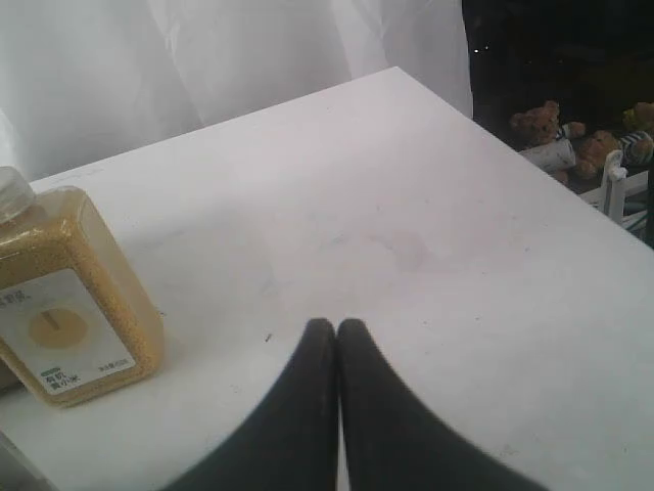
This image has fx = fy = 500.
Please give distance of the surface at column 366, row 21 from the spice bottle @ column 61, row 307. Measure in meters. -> 0.616 meters
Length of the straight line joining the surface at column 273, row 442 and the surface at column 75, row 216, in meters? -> 0.260 meters
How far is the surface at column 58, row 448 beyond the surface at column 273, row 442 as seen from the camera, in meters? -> 0.248 meters
